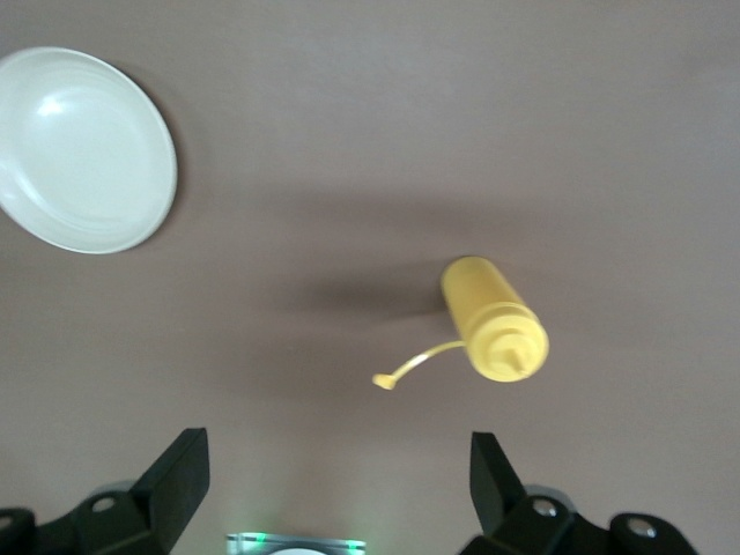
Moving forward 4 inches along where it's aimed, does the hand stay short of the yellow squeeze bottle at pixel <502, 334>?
yes
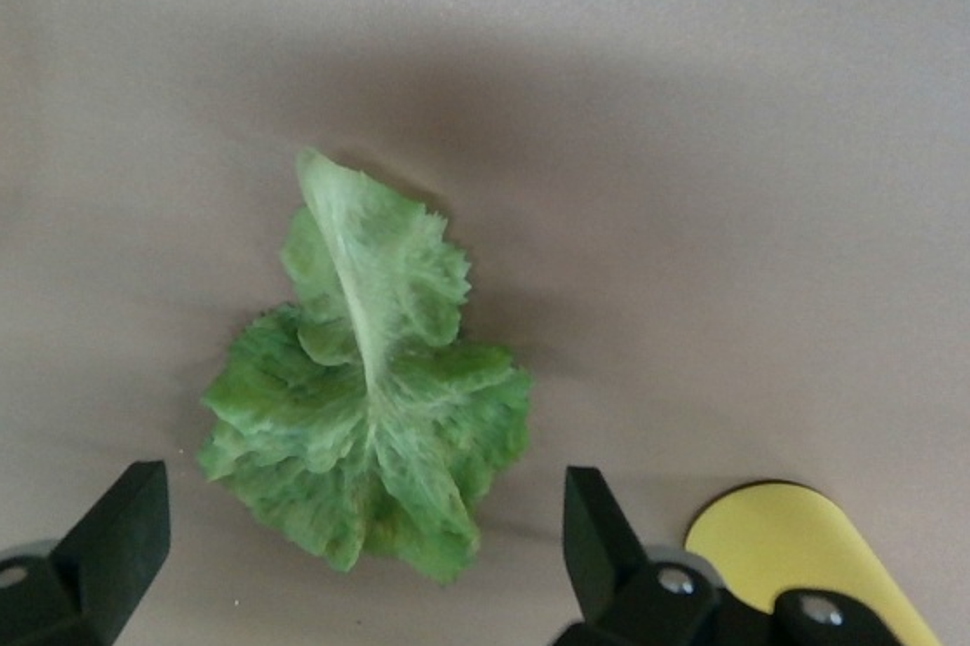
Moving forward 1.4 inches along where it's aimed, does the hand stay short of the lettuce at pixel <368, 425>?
yes
